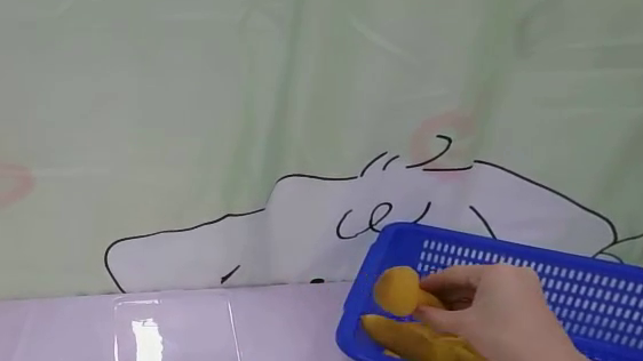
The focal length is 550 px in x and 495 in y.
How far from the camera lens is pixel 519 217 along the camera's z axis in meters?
0.810

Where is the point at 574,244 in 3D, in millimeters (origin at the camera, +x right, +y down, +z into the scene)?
(322, 98, 847)

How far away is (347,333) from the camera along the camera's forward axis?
53.1 centimetres

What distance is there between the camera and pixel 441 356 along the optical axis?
1.798ft

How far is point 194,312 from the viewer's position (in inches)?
25.99

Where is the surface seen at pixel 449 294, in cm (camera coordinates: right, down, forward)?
(10.0, 10.5, 49.0)

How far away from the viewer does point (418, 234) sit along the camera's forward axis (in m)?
0.732

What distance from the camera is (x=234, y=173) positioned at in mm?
619

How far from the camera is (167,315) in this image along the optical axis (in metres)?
0.650

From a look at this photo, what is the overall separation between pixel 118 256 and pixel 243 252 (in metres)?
0.161

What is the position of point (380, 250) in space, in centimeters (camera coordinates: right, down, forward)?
(6.3, 9.1, 67.1)

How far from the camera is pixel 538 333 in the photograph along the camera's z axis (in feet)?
1.355

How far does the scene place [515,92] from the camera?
71.6 centimetres
